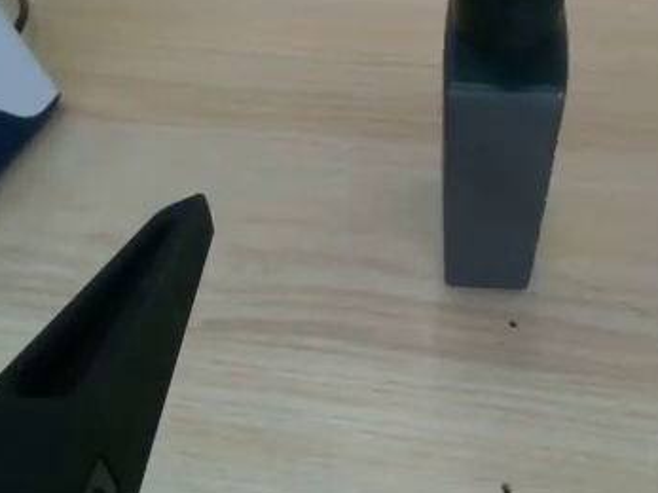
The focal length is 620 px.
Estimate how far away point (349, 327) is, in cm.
23.9
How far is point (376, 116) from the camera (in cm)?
30.5
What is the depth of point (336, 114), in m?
0.306
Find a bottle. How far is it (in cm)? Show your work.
Position in the image: (507, 107)
Endpoints: (445, 88), (564, 95)
Span in the image = sqrt((564 - 445)^2 + (95 - 88)^2) = 119 px
Physical span: about 2.9 cm
Depth = focal length * physical span / span in the image = 620 * 2.9 / 119 = 15.1 cm
